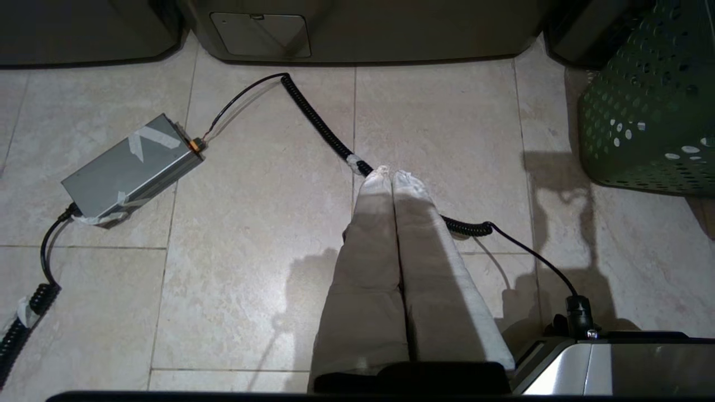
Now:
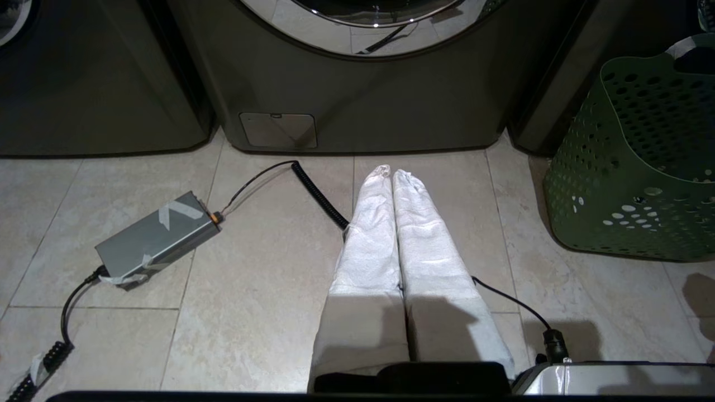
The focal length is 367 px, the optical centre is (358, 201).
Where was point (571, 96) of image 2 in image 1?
out of view
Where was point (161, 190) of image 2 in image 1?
[129, 110]
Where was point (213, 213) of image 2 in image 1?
[193, 140]
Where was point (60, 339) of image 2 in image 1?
[44, 281]
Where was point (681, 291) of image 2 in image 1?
[712, 230]
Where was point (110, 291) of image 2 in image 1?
[90, 229]
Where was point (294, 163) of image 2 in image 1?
[284, 76]
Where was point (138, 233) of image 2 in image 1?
[108, 165]
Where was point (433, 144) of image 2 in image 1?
[451, 53]
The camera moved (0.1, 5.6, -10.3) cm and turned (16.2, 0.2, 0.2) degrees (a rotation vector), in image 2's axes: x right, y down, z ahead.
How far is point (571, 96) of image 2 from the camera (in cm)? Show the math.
Match in image 1: out of view, so can't triangulate
Depth by eye ≈ 74.2 cm
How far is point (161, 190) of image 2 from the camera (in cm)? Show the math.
Match in image 1: (129, 110)
Lens distortion: small
Without the rotation = (129, 110) rotated by (-16.2, -0.2, -0.2) degrees = (134, 216)
Disparity in x = 134 − 161 = -27 px
Pixels from centre = 134 − 358 = -224 px
Depth = (focal length × move right − pixels from centre × move ahead) / disparity = (367 × 0.1 − (-224) × (-10.3)) / (-27) = (36.7 − 2307.2) / (-27) = -2270.5 / (-27) = 84.1 cm
